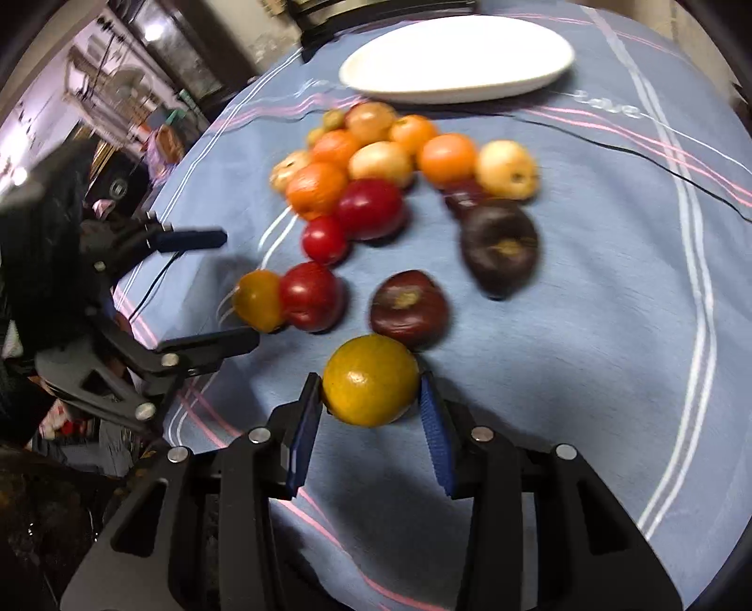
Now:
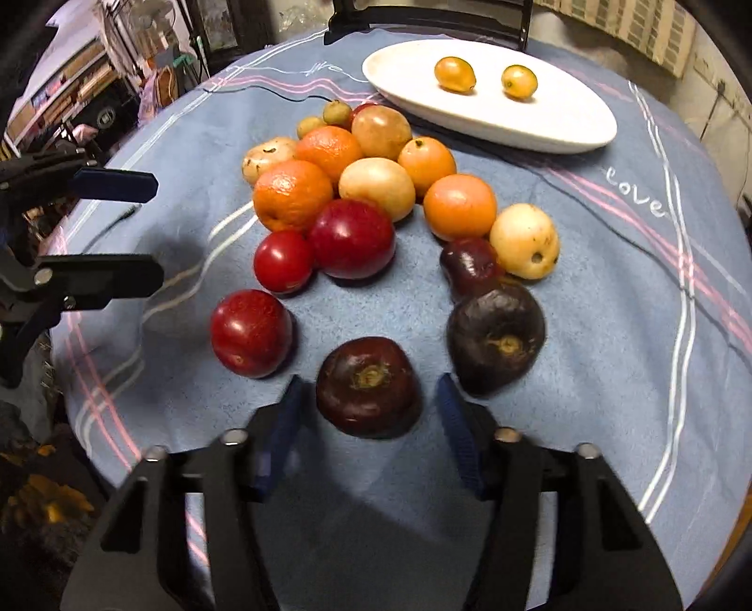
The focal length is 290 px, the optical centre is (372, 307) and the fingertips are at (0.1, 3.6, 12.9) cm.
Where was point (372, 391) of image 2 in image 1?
[412, 307]
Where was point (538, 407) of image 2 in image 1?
[555, 298]
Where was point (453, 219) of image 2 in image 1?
[442, 169]
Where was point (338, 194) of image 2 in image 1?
[351, 178]
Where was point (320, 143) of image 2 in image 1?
[327, 146]
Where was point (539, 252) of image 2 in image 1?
[517, 173]
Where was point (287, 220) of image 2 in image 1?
[318, 209]
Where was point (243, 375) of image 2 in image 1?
[311, 331]
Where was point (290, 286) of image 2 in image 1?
[333, 256]
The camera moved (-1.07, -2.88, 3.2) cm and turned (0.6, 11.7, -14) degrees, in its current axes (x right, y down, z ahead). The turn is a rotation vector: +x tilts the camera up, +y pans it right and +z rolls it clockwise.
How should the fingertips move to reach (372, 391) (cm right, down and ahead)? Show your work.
In image 1: (412, 307)
Lens distortion: small
With the camera's turn undone = (412, 307) rotated by (-0.6, -11.7, 14) degrees = (352, 312)
Shift in y = 312 − 391 = -79 px
Pixels from centre = 312 − 307 = 5 px
Depth = (focal length × move down − pixels from centre × move ahead) / shift = (290 × (-2.88) − 5 × 3.2) / (-79) = (-835.2 − 16) / (-79) = -851.2 / (-79) = 10.8 cm
Right of the camera = (x − centre x) × depth / focal length = (372 − 372) × 10.8 / 290 = 0.0 cm
Down from the camera = (y − centre y) × depth / focal length = (391 − 307) × 10.8 / 290 = 3.1 cm
Offset = (right, down, depth) − fingertips = (0.0, 3.1, 10.8) − (0.1, 3.6, 12.9) = (-0.1, -0.5, -2.1) cm
Between the fingers? yes
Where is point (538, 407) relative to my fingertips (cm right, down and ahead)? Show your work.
In image 1: (555, 298)
Lens distortion: too large to triangulate
Depth by eye ≈ 11.0 cm
Right of the camera ≈ 7.5 cm
Down from the camera ≈ 4.6 cm
Offset = (right, down, depth) − fingertips = (7.5, 4.6, 11.0) − (0.1, 3.6, 12.9) = (7.4, 1.0, -1.9) cm
Between the fingers? no
